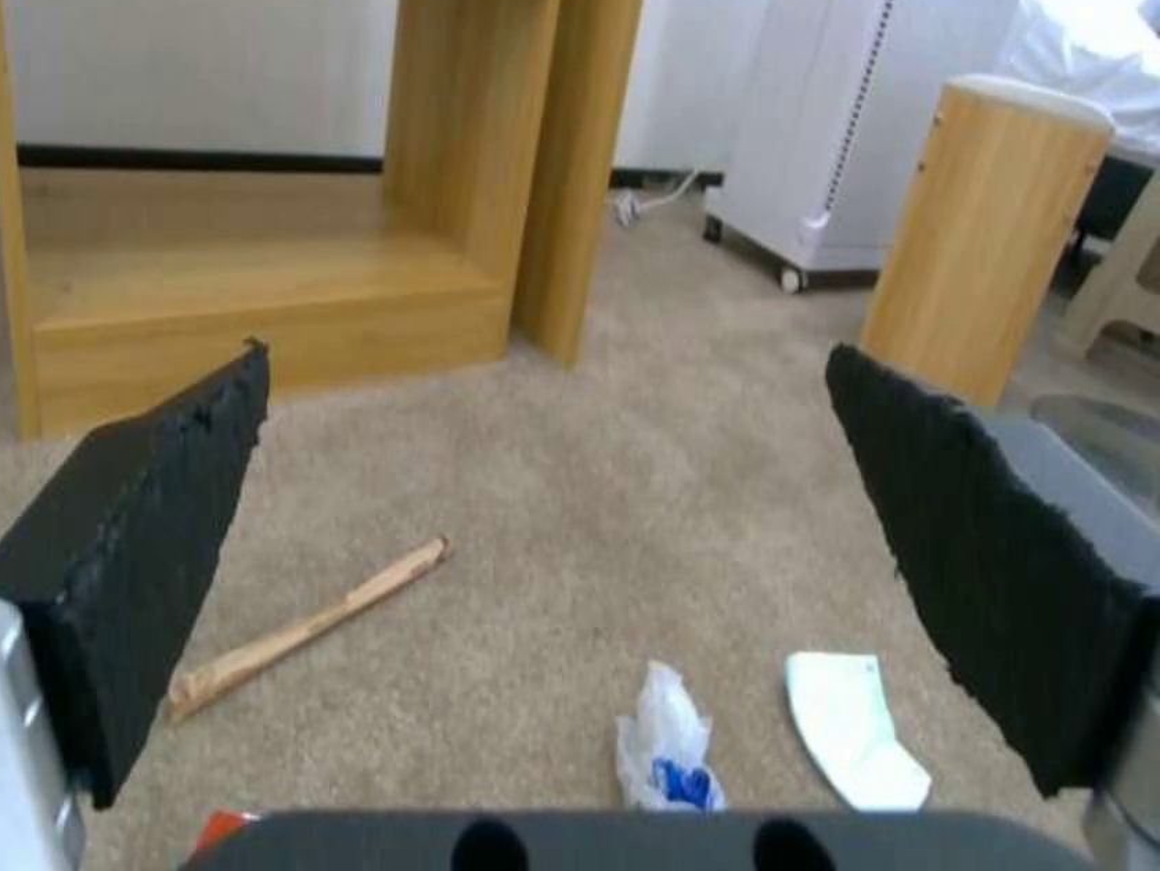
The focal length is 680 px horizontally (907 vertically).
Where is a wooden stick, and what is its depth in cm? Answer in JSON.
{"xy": [193, 688], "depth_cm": 47.3}
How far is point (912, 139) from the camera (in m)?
1.58
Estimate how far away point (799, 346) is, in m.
1.32
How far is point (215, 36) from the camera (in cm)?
119.6
